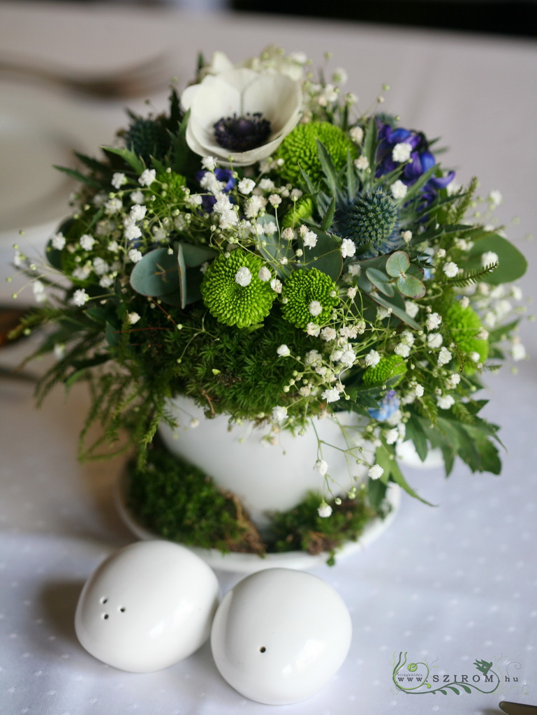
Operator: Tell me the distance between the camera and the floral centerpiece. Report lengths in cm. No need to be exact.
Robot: Around 46 centimeters
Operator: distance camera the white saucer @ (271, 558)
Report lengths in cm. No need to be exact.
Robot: Around 51 centimeters
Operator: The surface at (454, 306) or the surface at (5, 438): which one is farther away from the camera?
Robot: The surface at (5, 438)
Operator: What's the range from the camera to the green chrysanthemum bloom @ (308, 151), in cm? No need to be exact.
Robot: Around 47 centimeters
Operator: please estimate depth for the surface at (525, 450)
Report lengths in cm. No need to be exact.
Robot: Around 59 centimeters
